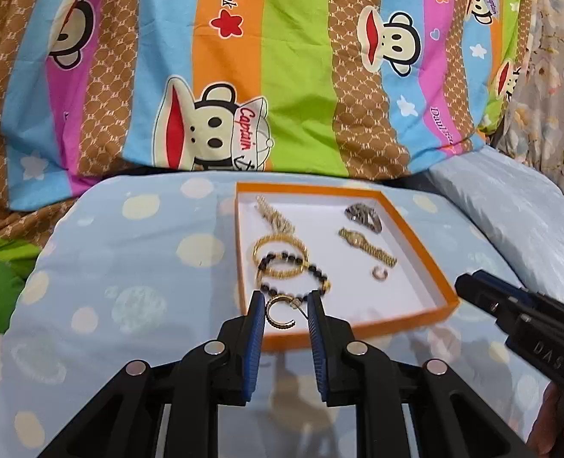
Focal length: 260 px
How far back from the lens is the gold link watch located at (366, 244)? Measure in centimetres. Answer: 30.4
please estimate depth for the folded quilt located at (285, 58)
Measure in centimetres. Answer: 43.2
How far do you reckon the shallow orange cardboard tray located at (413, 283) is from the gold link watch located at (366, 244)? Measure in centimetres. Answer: 7.4
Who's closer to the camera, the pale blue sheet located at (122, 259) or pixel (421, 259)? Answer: pale blue sheet located at (122, 259)
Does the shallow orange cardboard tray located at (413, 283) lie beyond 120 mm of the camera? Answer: yes
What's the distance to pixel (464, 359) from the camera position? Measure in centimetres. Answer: 19.2
